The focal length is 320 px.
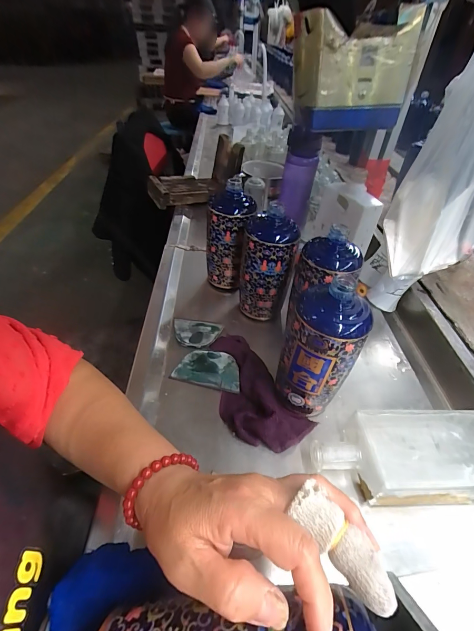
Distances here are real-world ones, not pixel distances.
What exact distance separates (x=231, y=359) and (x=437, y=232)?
30.3 cm

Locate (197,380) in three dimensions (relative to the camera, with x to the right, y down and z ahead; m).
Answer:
(-0.054, 0.091, 0.437)

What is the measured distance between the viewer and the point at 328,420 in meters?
0.415

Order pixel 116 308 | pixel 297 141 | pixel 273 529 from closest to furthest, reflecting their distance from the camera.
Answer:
1. pixel 273 529
2. pixel 297 141
3. pixel 116 308

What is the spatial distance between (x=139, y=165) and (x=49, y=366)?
0.958 meters

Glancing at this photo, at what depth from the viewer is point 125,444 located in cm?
24.9

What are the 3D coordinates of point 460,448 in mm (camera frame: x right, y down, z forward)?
(245, 146, 346)

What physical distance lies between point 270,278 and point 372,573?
14.49 inches

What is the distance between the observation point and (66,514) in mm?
272

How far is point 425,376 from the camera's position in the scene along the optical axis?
1.688 ft

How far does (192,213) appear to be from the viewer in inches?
32.63

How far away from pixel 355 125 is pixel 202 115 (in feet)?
5.007

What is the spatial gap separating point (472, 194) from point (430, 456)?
306mm

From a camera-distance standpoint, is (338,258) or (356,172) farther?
(356,172)

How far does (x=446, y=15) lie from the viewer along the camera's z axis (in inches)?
17.19

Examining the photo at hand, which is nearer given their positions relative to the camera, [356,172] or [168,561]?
[168,561]

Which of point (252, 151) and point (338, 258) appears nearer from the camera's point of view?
point (338, 258)

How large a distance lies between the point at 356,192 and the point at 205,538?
54.9cm

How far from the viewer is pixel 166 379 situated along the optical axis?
439 millimetres

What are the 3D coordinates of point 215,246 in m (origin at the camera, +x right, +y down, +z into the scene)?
(-0.036, -0.117, 0.537)

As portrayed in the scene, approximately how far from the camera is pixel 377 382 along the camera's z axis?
47.5 centimetres

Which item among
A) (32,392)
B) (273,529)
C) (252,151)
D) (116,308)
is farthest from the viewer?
(116,308)

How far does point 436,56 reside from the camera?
18.17 inches
